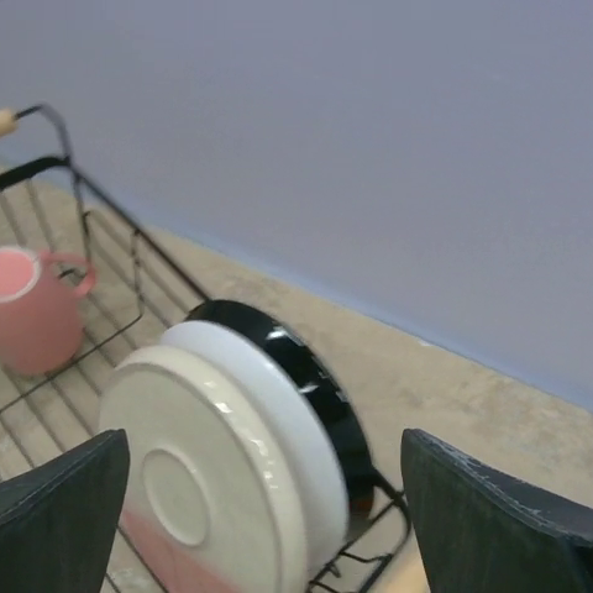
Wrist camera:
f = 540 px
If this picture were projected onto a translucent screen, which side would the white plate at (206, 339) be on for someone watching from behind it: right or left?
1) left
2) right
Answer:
2
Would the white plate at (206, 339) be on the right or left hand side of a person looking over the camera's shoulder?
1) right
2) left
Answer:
2
